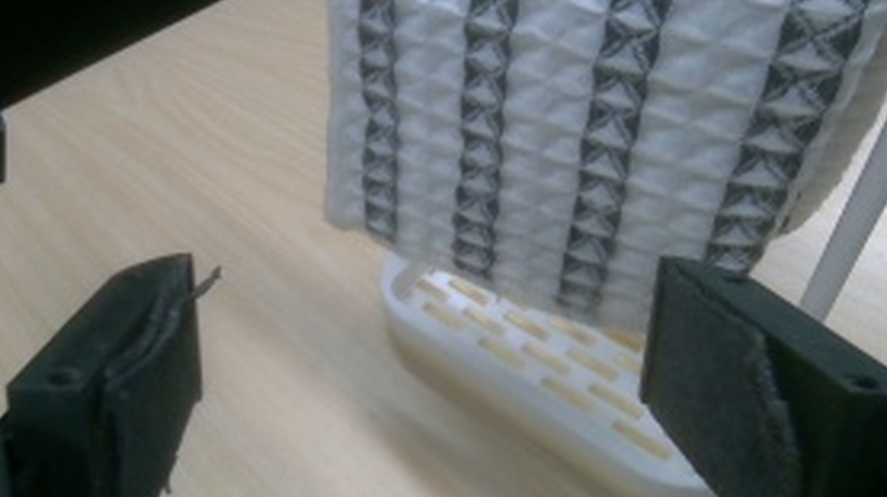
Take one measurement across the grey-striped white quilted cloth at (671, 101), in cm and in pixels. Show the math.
Real size ≈ 14.1 cm
Endpoints: (332, 77), (872, 116)
Size in the image = √((872 − 332)² + (116 − 77)²) = 541 px
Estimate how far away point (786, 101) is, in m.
0.144
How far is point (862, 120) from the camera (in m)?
0.149
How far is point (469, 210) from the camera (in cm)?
21.7
